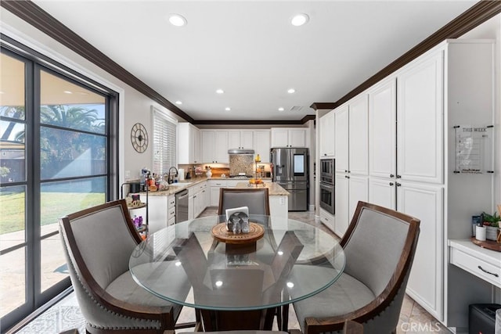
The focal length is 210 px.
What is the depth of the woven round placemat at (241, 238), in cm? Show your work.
Opposite edges: (211, 233), (264, 233)
True size ≈ 36.2 cm
Size in pixels = 264 - 211 = 53 px
Depth = focal length × true size / size in pixels = 210 × 36.2 / 53 = 143.4 cm
